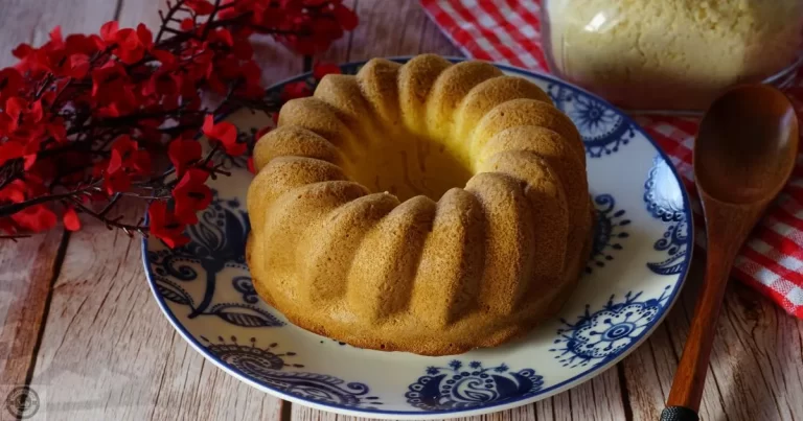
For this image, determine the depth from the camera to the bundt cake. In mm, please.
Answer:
~624 mm.
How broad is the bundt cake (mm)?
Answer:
~165 mm.
